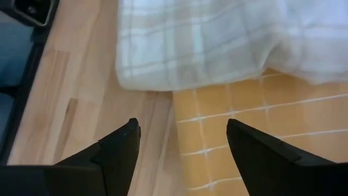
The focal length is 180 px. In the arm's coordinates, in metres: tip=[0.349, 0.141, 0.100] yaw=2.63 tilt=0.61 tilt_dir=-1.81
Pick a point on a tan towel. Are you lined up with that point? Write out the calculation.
Tan towel: pixel (245, 102)
Spot straight below the gripper: (196, 132)
Offset right in the image ≈ 0.050 m
Offset up in the image ≈ 0.029 m
Image right, in the arm's axes = (cos(yaw), sin(yaw)) = (cos(2.63), sin(2.63)) = (-0.872, 0.490)
Image up, in the arm's axes = (-sin(yaw), cos(yaw)) = (-0.490, -0.872)
Move = offset right × image right + offset up × image up = 0.050 × (-0.872, 0.490) + 0.029 × (-0.490, -0.872) = (-0.058, -0.001) m
Goal = tip + move = (0.349, 0.141) + (-0.058, -0.001) = (0.291, 0.140) m
Distance to move = √((-0.058)² + (-0.001)²) = 0.058 m
Lined up (within 0.02 m)? 0.058 ≥ 0.02, so no
